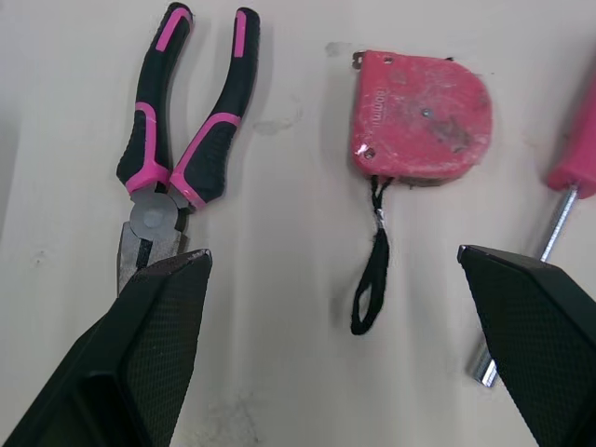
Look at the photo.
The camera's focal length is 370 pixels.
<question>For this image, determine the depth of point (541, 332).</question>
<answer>about 2.7 in</answer>
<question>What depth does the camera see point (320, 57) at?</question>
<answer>about 7.6 in</answer>
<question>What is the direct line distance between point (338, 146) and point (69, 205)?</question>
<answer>about 5.4 in</answer>
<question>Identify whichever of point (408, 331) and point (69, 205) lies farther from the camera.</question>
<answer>point (69, 205)</answer>
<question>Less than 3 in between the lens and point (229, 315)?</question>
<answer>no</answer>
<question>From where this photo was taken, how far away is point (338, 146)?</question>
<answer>about 7.0 in</answer>
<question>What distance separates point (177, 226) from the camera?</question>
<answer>about 6.4 in</answer>
